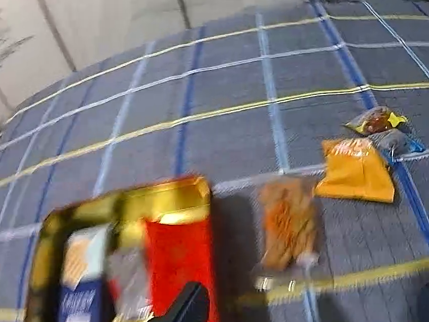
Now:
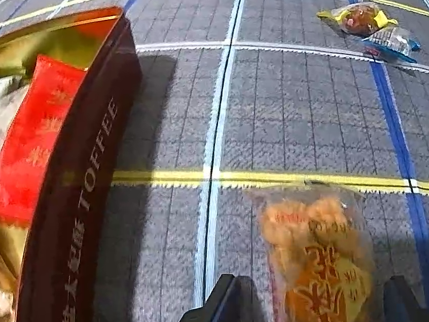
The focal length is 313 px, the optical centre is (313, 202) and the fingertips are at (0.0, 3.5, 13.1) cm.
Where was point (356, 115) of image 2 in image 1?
[392, 217]
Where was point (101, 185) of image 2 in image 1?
[234, 314]
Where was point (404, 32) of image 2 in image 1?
[413, 121]
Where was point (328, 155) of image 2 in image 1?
[379, 254]
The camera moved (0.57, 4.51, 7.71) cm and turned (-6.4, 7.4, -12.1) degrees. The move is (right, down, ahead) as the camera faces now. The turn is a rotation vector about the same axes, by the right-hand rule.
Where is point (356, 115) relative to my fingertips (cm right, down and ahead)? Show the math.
Match in image 1: (392, 217)
Lens distortion: small
With the camera's turn undone = (392, 217) rotated by (6.4, -7.4, 12.1) degrees = (349, 194)
Disparity in y = 194 - 115 = 79 px
Pixels from centre = 194 - 202 = -8 px
Depth = (focal length × move down - pixels from centre × move ahead) / disparity = (313 × 4.51 - (-8) × 7.71) / 79 = (1411.63 - (-61.68)) / 79 = 1473.31 / 79 = 18.6 cm
Right of the camera = (x - centre x) × depth / focal length = (356 - 313) × 18.6 / 313 = 2.6 cm
Down from the camera = (y - centre y) × depth / focal length = (115 - 202) × 18.6 / 313 = -5.2 cm
From the fingertips = (right, down, depth) - fingertips = (2.6, -5.2, 18.6) - (0.0, 3.5, 13.1) = (2.6, -8.7, 5.5) cm
Is that point where the fingertips would close? no
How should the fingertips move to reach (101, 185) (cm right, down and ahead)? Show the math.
Match in image 1: (234, 314)
Lens distortion: too large to triangulate
Depth ≈ 12.2 cm
Right of the camera ≈ -9.9 cm
Down from the camera ≈ -0.8 cm
From the fingertips = (right, down, depth) - fingertips = (-9.9, -0.8, 12.2) - (0.0, 3.5, 13.1) = (-9.9, -4.3, -0.9) cm
Is that point where the fingertips would close? no
